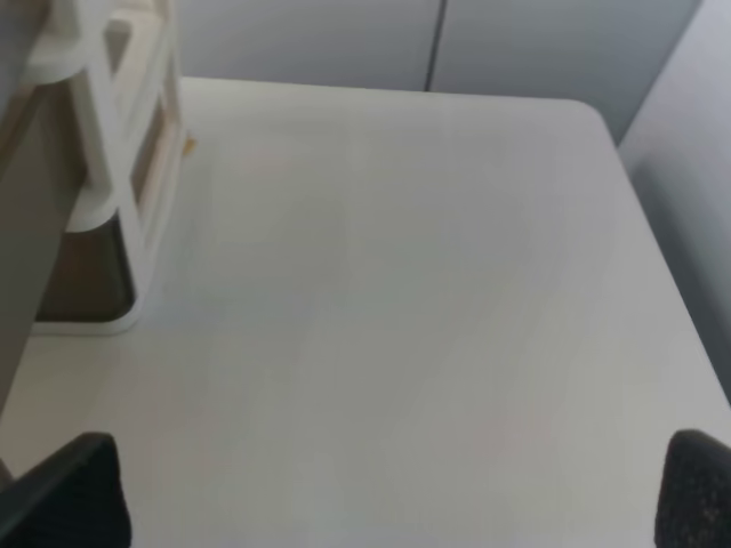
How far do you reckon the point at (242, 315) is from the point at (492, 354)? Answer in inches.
About 6.5 inches.
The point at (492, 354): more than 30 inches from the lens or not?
No
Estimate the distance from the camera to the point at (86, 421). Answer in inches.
15.6 inches.
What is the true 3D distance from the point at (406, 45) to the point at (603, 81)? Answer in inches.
They're about 8.2 inches apart.
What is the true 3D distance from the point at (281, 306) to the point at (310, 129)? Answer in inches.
Somewhere around 7.2 inches.
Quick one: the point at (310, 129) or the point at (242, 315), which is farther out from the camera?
It's the point at (310, 129).
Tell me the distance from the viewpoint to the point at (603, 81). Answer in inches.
Roughly 27.9 inches from the viewpoint.
